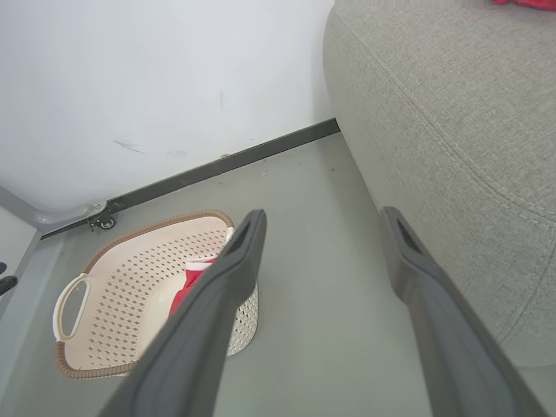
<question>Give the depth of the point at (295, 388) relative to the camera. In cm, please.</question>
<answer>Roughly 43.5 centimeters.</answer>
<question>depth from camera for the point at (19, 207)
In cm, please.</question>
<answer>75.2 centimeters.</answer>
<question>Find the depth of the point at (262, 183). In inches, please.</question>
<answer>The point at (262, 183) sits about 28.8 inches away.</answer>
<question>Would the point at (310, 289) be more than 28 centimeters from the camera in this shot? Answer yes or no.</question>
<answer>yes</answer>
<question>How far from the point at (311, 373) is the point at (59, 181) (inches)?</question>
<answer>Somewhere around 29.6 inches.</answer>
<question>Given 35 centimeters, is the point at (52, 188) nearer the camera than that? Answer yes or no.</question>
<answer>no</answer>
